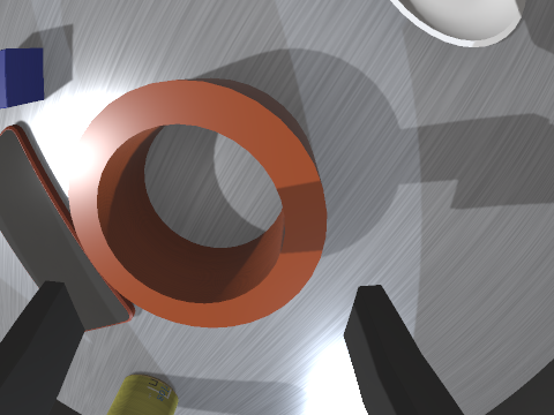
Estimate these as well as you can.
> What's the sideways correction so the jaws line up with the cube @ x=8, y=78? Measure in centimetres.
10.9 centimetres left.
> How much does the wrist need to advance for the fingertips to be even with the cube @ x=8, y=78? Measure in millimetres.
76 millimetres.
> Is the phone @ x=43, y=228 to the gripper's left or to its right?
Left.
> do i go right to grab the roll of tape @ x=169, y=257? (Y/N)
N.
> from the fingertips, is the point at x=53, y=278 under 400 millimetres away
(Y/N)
Y.
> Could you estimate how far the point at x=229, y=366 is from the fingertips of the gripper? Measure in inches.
6.1 inches.
